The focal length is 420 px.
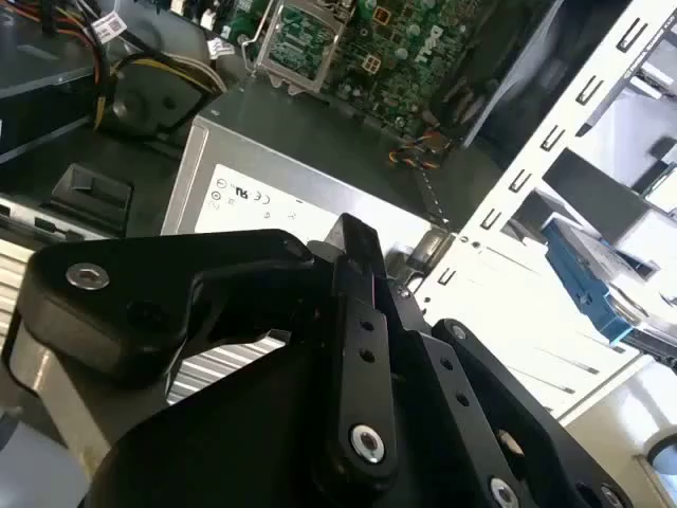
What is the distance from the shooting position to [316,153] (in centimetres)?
22.5

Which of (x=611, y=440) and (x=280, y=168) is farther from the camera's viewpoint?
(x=611, y=440)

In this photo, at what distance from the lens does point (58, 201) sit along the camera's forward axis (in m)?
0.217

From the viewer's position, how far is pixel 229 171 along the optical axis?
207mm

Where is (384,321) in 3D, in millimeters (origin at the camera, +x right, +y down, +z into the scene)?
(11, 16, 97)

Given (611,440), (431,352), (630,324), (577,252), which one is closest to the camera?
(431,352)

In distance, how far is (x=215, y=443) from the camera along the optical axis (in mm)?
60

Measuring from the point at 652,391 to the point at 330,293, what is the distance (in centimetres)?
222.2

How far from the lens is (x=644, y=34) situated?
0.160 meters

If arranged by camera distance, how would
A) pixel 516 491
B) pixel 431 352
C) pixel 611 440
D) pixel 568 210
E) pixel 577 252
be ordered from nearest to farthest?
pixel 516 491, pixel 431 352, pixel 577 252, pixel 568 210, pixel 611 440

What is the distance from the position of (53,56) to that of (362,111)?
0.687 feet

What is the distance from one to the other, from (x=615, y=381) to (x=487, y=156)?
44.5 cm

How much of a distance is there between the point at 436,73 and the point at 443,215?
0.139 metres

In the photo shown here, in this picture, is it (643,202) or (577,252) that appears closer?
(643,202)

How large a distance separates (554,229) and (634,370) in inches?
11.19

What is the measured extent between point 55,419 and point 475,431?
2.82 inches

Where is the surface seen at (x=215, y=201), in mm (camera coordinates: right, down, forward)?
(-63, -27, 216)

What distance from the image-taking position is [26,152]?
24.6cm

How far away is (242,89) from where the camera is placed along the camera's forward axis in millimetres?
259

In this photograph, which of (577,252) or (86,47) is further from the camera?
(577,252)

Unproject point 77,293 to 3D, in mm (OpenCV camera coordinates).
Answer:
(-42, 7, 67)

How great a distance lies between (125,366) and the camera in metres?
0.065

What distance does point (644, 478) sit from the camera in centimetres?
209.4
